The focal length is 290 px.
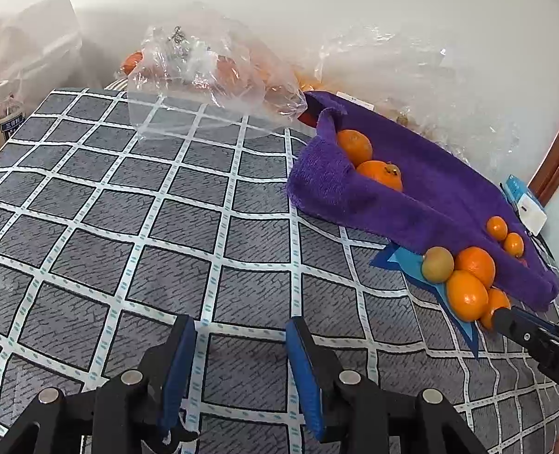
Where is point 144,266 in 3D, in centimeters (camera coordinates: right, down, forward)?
(-6.6, 1.9, 12.7)

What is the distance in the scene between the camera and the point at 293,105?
25.3 centimetres

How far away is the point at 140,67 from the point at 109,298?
0.765ft

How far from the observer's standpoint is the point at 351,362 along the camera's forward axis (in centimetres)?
12.5

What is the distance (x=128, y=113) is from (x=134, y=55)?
0.16 m

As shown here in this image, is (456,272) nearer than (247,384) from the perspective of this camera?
No

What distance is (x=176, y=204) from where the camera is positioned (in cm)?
16.4

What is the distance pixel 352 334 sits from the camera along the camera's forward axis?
5.36 inches

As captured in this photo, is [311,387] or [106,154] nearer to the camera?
[311,387]

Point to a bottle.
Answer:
[3, 114]

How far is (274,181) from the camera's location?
0.20 meters

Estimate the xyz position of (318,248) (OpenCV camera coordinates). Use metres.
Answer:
(0.024, 0.013, 0.170)

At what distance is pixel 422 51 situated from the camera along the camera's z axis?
32.8cm

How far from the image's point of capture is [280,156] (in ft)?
0.77

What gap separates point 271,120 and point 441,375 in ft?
0.85

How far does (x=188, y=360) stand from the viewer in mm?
83

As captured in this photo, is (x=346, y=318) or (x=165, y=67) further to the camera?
(x=165, y=67)
